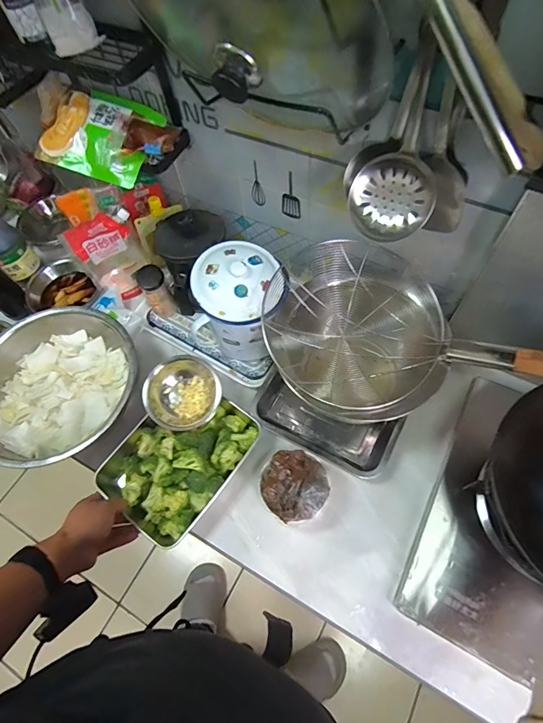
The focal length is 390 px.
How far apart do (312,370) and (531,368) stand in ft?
1.211

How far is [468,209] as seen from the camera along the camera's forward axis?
1.838 ft

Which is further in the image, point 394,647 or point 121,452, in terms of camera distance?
point 121,452

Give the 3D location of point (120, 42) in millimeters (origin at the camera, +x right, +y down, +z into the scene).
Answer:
(-236, -498, 612)

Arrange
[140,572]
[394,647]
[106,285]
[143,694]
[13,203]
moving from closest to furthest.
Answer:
[143,694]
[394,647]
[106,285]
[13,203]
[140,572]

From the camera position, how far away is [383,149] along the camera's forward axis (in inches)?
21.23

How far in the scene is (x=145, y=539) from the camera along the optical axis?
1.308m

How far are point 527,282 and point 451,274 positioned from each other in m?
0.108

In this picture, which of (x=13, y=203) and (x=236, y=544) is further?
(x=13, y=203)

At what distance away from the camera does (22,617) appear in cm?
44.4

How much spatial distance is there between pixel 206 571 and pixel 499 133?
4.372 feet

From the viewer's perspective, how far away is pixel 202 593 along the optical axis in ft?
4.047

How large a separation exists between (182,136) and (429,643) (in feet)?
2.928

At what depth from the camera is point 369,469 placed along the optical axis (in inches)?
25.82

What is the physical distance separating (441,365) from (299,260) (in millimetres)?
370

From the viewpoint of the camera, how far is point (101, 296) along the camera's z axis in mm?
851

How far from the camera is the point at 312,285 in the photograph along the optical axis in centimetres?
70.5

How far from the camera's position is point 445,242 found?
61.4cm

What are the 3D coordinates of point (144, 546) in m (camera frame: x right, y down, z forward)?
(-0.425, 0.616, 1.311)

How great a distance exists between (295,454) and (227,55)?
53.7 centimetres

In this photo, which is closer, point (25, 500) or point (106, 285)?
point (106, 285)

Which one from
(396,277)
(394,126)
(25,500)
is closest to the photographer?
(394,126)

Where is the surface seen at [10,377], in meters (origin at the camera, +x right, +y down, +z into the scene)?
(-0.517, 0.031, 0.778)
